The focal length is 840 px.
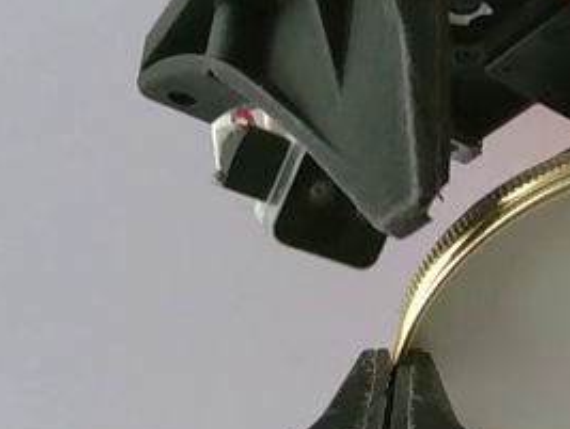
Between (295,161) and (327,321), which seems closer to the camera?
(295,161)

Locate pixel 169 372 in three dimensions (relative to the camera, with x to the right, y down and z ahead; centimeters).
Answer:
(-7.9, 11.2, 61.0)

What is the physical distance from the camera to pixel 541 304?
138 mm

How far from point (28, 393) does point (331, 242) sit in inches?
14.92

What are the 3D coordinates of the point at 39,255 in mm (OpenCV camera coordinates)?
(-165, 29, 611)

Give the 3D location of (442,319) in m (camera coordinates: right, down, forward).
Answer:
(0.026, 0.017, 0.137)

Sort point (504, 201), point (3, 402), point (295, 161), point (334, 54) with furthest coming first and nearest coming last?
point (3, 402) > point (295, 161) > point (334, 54) > point (504, 201)

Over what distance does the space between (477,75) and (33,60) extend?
1.503 feet

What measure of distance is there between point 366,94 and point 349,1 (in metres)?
0.025

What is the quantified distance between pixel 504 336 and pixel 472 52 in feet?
0.344

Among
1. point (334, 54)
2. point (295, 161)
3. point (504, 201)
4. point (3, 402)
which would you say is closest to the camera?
point (504, 201)

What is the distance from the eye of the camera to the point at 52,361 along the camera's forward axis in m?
0.601

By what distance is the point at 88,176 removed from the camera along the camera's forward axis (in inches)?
24.50

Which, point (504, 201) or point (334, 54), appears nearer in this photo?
point (504, 201)

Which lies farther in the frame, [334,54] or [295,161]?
[295,161]

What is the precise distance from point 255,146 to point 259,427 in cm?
37.8

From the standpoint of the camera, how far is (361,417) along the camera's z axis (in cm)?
10.7

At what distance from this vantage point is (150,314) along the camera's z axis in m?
0.614

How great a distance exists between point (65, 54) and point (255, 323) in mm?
232

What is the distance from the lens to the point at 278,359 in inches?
24.48

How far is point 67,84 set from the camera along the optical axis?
2.064ft

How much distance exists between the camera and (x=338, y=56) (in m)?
0.150

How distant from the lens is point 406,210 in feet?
0.392
